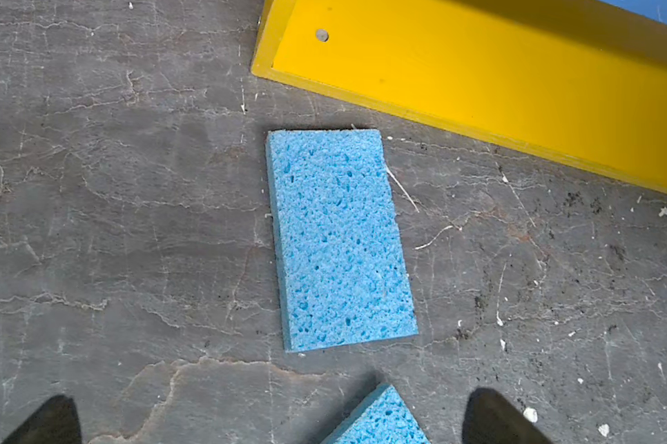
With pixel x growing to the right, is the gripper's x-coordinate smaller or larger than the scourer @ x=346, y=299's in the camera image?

smaller

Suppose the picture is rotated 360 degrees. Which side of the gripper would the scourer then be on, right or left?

right

